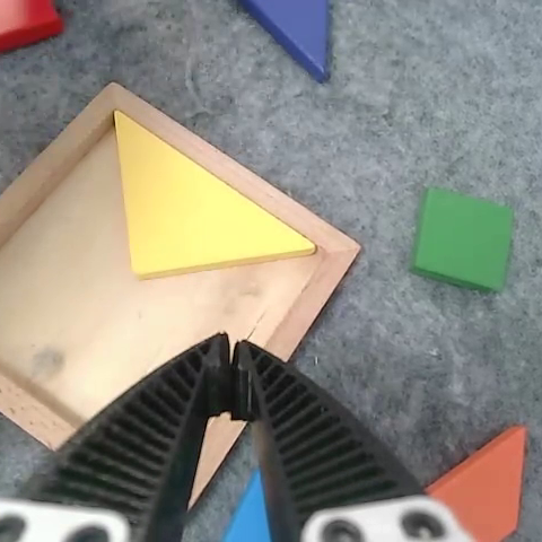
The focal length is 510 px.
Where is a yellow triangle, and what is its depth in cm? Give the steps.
Position in the image: (183, 215)
Opposite edges: (149, 278), (217, 178)
Apparent size = √((217 - 149)² + (278 - 178)²) = 121 px
Actual size ≈ 4.7 cm
Distance = focal length · actual size / apparent size = 510 · 4.7 / 121 = 19.8 cm
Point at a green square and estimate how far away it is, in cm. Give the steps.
Position in the image: (463, 238)
Opposite edges: (416, 229), (511, 251)
Apparent size = √((511 - 416)² + (251 - 229)²) = 98 px
Actual size ≈ 3.8 cm
Distance = focal length · actual size / apparent size = 510 · 3.8 / 98 = 19.8 cm
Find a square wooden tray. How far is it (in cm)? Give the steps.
Position in the image: (338, 254)
Opposite edges: (20, 427), (224, 155)
Apparent size = √((224 - 20)² + (427 - 155)²) = 340 px
Actual size ≈ 12.2 cm
Distance = focal length · actual size / apparent size = 510 · 12.2 / 340 = 18.3 cm
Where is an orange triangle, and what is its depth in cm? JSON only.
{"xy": [487, 486], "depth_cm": 17.8}
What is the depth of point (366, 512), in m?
0.07
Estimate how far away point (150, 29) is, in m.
0.23
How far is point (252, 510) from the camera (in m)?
0.17
